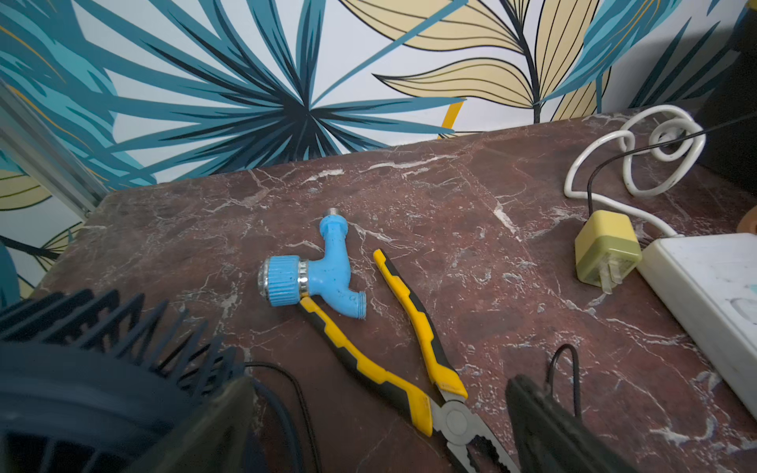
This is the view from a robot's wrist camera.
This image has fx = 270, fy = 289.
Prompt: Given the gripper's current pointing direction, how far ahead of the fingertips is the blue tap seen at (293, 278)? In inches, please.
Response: 4.2in

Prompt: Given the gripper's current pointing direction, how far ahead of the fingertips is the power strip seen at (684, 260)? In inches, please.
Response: 4.1in

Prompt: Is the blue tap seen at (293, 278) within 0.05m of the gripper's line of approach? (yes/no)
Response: no

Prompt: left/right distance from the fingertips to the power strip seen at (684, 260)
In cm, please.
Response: right 22.7cm

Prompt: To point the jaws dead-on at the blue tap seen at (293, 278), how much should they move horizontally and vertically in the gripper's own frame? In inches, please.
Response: left 2.5in, down 1.2in

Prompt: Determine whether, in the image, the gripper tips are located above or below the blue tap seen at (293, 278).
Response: below

